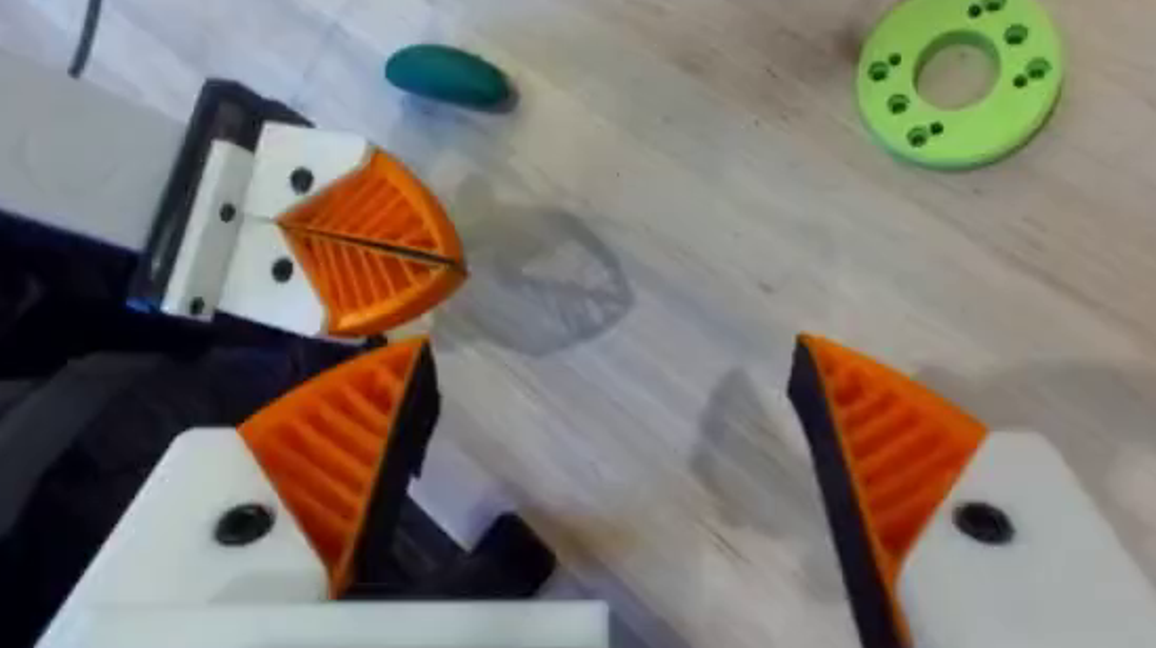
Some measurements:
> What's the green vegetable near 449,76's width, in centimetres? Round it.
Maybe 3 centimetres.
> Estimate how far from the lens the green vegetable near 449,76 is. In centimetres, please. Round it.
46 centimetres or so.
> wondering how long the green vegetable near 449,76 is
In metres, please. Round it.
around 0.08 metres
